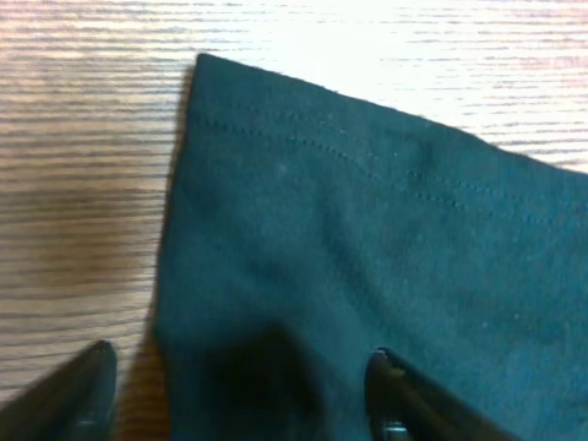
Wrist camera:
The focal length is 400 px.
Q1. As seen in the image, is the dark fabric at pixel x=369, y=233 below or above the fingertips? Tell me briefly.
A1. The dark fabric at pixel x=369, y=233 appears above the fingertips in the image.

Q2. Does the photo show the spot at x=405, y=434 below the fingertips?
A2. Yes.

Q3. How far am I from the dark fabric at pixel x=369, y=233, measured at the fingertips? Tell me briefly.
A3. My estimate: 6.5 cm.

